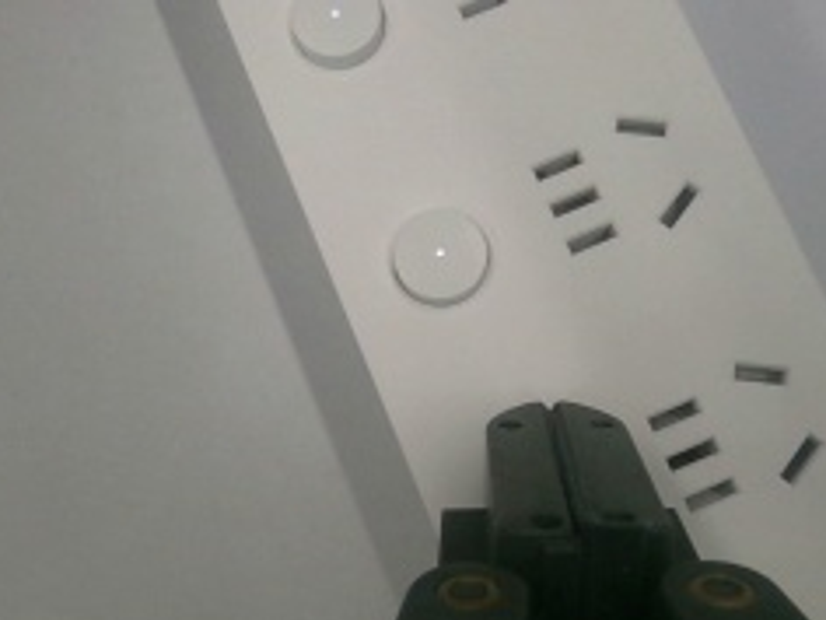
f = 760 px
If the image centre were the origin and the x-axis pointed right, would the strip's x value be positive or negative? Answer: positive
Which half of the frame is the better place to drop a tool that must not touch the strip, right or left? Answer: left
